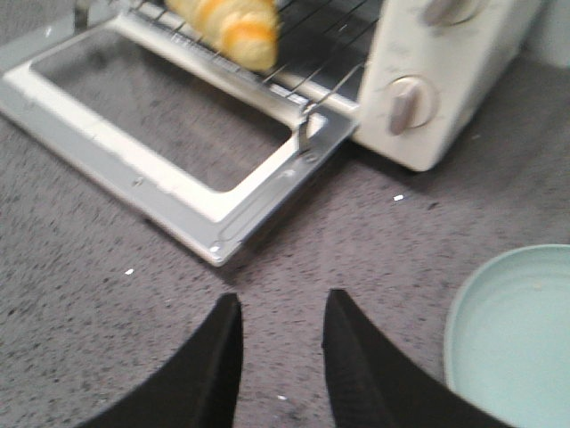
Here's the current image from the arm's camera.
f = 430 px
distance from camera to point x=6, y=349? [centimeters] 25 cm from the camera.
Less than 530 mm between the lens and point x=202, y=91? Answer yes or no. yes
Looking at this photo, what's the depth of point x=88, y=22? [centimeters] Approximately 41 cm.
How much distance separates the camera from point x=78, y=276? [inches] 11 in from the camera.
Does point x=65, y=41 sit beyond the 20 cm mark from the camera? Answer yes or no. yes
